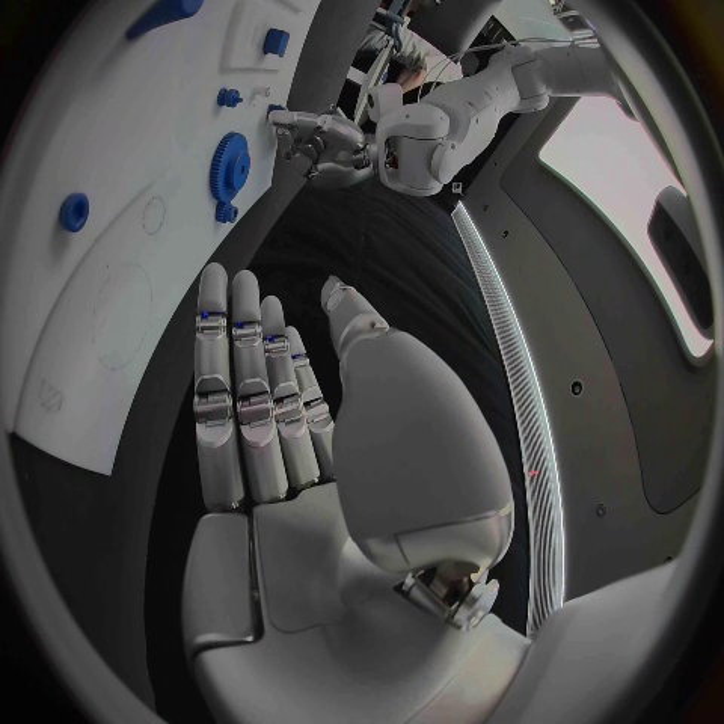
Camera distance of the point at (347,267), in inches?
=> It's 32.3 in away.
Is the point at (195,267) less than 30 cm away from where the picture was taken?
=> yes
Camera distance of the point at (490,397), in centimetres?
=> It's about 103.9 cm away.
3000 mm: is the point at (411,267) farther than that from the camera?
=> no
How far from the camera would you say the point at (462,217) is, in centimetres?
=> The depth is 217.0 cm.
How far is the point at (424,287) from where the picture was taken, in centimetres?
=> About 109.4 cm from the camera.
